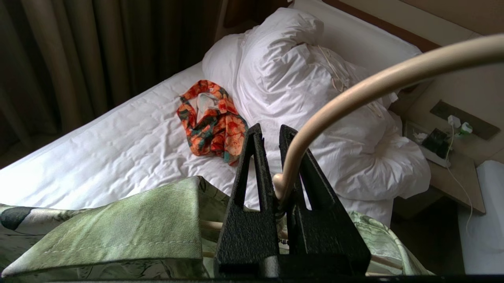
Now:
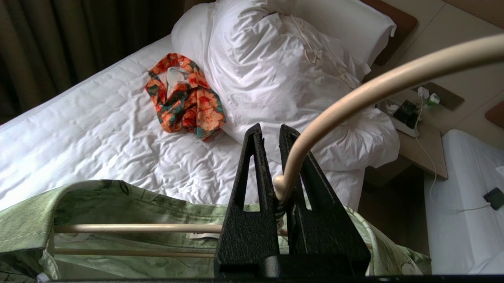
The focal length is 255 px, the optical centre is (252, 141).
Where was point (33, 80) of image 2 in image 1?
[75, 103]
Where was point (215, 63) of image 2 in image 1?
[244, 91]
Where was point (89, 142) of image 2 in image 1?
[123, 163]
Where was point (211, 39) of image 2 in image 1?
[240, 68]
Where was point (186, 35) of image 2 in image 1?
[217, 63]
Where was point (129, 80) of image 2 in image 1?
[162, 105]
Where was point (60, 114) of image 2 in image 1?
[99, 135]
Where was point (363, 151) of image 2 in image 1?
[392, 181]
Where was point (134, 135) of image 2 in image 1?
[165, 157]
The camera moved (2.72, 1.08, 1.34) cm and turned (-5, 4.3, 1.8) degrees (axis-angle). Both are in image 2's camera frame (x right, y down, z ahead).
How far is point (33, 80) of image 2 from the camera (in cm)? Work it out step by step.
In image 1: (75, 103)
Lens distortion: small
With the camera's turn undone = (75, 103) rotated by (5, -4.3, -1.8) degrees = (40, 83)
Disparity in x = 40 - 33 = 7 px, too small to triangulate
Depth ≈ 133.2 cm
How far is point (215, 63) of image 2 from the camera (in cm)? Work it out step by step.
In image 1: (244, 91)
Lens distortion: small
With the camera's turn undone = (244, 91) rotated by (5, -4.3, -1.8) degrees = (222, 68)
Disparity in x = 222 - 215 = 7 px, too small to triangulate
Depth ≈ 100.2 cm
